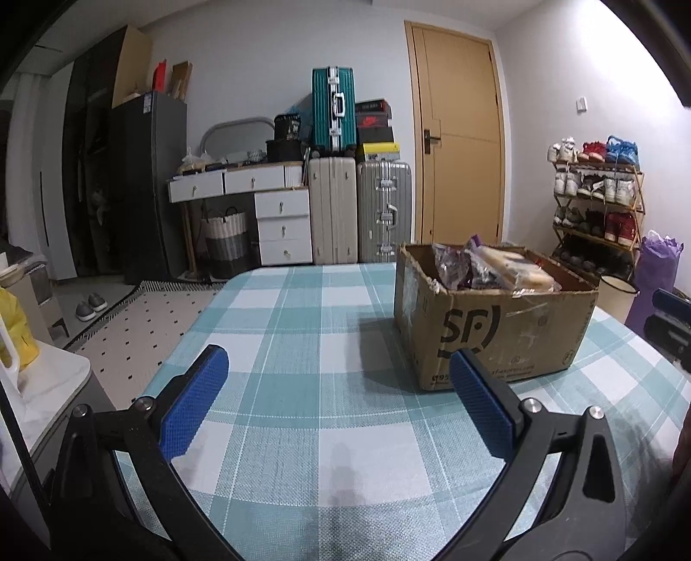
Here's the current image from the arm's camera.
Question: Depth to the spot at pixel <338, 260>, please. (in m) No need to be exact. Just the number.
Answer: 1.8

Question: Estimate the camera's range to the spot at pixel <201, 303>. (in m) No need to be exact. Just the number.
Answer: 1.4

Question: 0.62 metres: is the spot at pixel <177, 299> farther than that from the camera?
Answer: Yep.

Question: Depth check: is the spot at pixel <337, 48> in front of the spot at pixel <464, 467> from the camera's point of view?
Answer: Nope.

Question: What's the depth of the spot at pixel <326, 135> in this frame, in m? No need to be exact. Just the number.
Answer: 1.5

